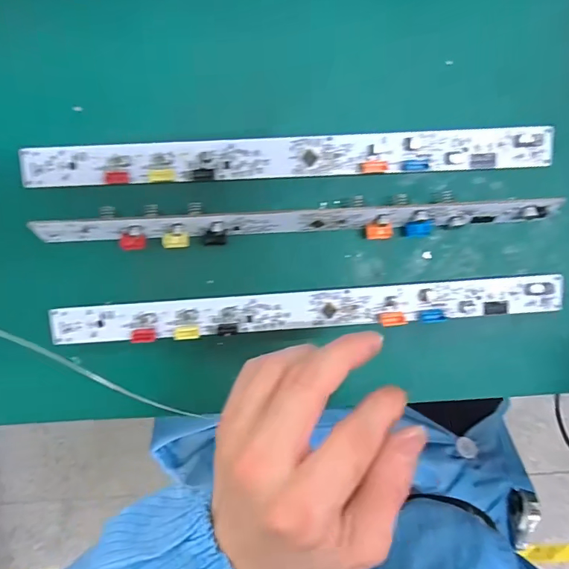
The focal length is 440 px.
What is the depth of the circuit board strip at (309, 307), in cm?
25.7
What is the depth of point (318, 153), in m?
0.240
